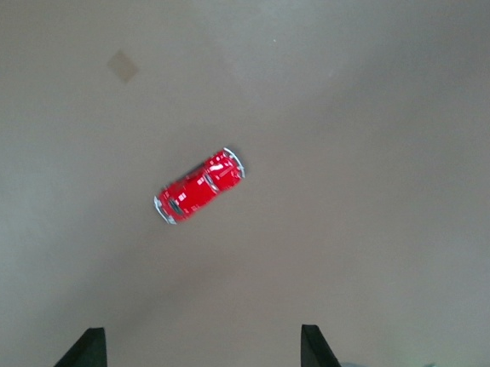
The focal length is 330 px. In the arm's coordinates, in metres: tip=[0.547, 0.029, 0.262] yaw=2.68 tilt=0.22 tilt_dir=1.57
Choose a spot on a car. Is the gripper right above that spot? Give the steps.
Car: at (220, 172)
Where the gripper would land: (196, 204)
Offset right in the image ≈ 0.029 m
Offset up in the image ≈ 0.037 m
Image right, in the arm's axes = (cos(yaw), sin(yaw)) = (cos(2.68), sin(2.68)) = (-0.895, 0.445)
Image up, in the arm's axes = (-sin(yaw), cos(yaw)) = (-0.445, -0.895)
Move = offset right × image right + offset up × image up = 0.029 × (-0.895, 0.445) + 0.037 × (-0.445, -0.895) = (-0.042, -0.020) m
New position = tip + move = (0.547, 0.029) + (-0.042, -0.020) = (0.505, 0.009) m
Length of the move = √((-0.042)² + (-0.020)²) = 0.047 m
Lined up (within 0.02 m)? 0.047 ≥ 0.02, so no
